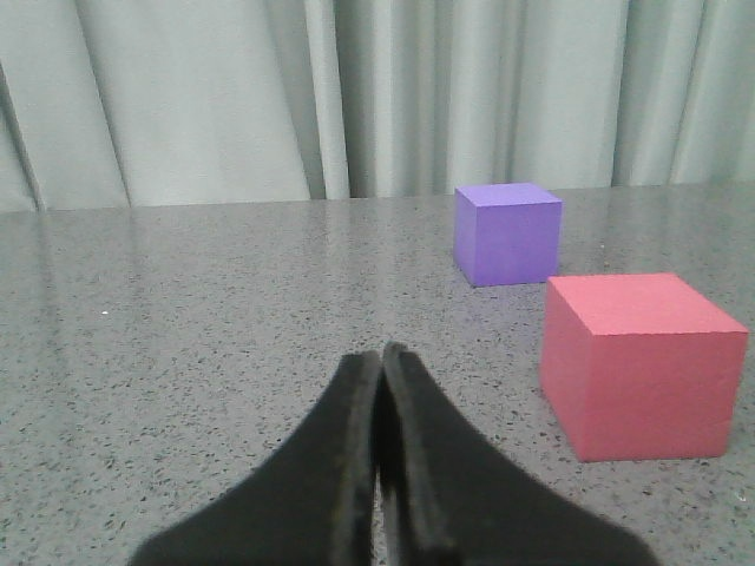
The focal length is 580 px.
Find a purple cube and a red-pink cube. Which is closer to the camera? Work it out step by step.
Purple cube: pixel (507, 231), depth ≈ 40.0 cm
Red-pink cube: pixel (637, 362), depth ≈ 22.4 cm
Comparison: 22.4 < 40.0
Closer: red-pink cube
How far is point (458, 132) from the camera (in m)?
0.654
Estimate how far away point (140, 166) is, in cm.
63.3
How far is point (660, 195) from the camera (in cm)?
63.6
